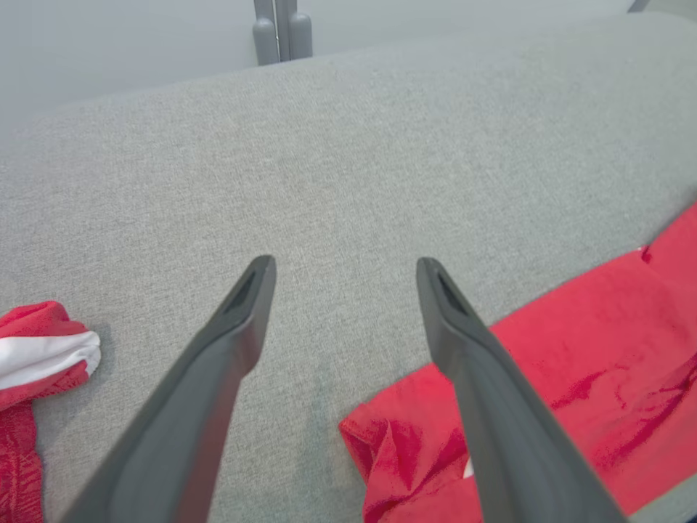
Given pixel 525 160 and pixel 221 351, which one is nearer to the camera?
pixel 221 351

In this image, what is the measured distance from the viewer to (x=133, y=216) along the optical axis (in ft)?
0.880

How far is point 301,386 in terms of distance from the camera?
23.0 cm

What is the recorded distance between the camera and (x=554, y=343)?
0.249m

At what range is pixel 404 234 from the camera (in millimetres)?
279

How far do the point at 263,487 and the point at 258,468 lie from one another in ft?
0.034

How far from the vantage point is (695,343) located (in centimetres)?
24.8

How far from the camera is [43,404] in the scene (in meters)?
0.211

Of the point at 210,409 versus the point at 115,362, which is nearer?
the point at 210,409

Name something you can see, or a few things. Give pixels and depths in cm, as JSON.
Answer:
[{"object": "garment", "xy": [596, 363], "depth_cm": 24.6}]

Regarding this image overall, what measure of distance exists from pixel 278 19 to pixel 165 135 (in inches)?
17.43

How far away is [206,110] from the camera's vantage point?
327mm

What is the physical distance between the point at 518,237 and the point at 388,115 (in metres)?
0.161

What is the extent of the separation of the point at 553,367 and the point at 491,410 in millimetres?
216

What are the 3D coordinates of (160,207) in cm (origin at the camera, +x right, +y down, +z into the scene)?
(-14.8, -4.3, 27.2)

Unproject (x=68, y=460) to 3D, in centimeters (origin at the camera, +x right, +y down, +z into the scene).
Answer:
(-16.7, 11.9, 20.2)

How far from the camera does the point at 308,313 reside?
247mm
